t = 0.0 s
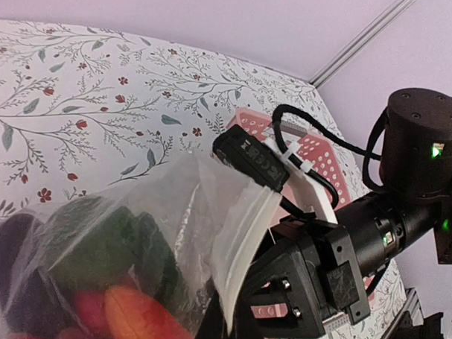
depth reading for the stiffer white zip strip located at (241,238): 3 in
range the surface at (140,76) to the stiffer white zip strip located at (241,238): 15 in
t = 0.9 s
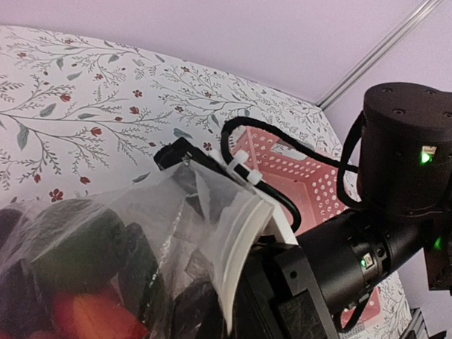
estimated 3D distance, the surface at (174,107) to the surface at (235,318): 15 in
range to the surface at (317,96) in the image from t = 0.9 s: 31 in
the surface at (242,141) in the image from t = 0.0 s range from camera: 6 in
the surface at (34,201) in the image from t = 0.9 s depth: 8 in
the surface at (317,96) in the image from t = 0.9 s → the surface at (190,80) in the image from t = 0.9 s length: 20 in
